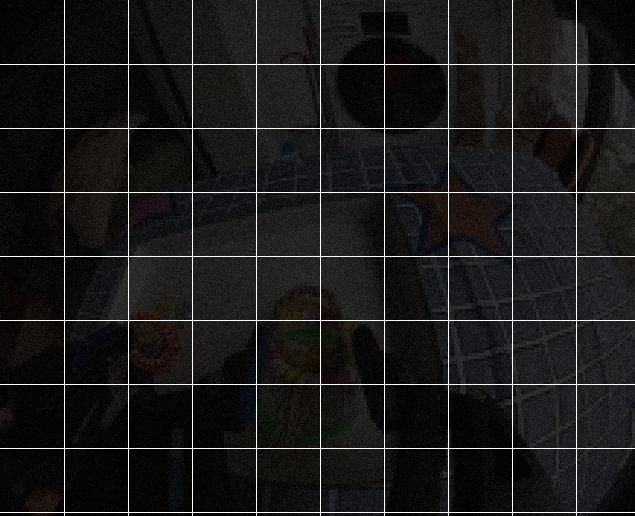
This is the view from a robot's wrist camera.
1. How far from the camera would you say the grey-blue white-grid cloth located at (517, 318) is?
0.141 m.
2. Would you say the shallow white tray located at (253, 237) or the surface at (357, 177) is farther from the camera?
The surface at (357, 177).
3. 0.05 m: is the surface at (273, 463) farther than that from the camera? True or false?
True.
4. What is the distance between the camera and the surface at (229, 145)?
0.896 m.
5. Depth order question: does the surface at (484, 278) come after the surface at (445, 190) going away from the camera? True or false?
False.
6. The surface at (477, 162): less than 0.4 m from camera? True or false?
True.
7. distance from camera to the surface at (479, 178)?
0.248 m.
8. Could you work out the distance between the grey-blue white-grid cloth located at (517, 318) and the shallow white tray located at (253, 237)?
0.253 m.
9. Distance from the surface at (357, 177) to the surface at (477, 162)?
0.175 m.
